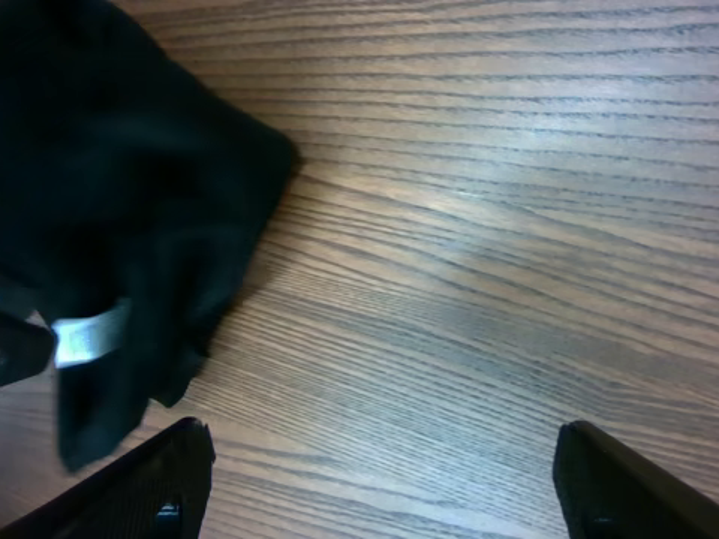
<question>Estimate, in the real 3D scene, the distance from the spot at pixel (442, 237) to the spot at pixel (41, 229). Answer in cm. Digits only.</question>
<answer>21</answer>
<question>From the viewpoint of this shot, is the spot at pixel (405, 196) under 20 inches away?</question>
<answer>Yes.</answer>
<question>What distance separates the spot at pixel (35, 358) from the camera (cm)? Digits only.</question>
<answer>18</answer>
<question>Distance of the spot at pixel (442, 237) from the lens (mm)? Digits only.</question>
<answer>242</answer>
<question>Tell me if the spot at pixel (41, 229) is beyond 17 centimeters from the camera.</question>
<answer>Yes.</answer>
